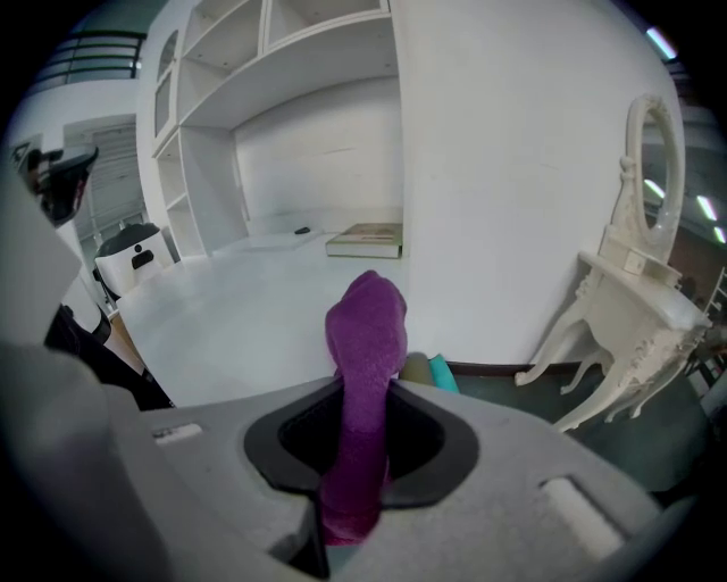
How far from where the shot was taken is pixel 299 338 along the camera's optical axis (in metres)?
0.17

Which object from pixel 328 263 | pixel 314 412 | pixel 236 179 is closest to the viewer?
pixel 314 412

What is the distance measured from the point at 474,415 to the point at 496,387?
1099mm

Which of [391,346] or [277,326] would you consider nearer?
[391,346]

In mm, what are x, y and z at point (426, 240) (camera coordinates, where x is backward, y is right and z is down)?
(-548, 205, -177)

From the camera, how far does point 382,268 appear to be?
0.980 ft

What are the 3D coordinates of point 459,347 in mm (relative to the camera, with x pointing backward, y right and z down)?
(-751, 452, 262)

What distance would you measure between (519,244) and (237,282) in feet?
2.67

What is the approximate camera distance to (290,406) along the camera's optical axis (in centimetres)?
6.4

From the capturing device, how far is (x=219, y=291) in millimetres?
271

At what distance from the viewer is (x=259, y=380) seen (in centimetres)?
13.1

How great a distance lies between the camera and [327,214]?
1.842ft

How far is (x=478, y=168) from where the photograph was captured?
38.9cm

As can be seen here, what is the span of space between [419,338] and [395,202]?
590mm

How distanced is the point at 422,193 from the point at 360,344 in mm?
535

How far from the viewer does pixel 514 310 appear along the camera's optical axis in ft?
1.92

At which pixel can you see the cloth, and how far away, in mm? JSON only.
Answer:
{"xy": [365, 375], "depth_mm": 90}

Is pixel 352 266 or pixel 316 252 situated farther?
pixel 316 252
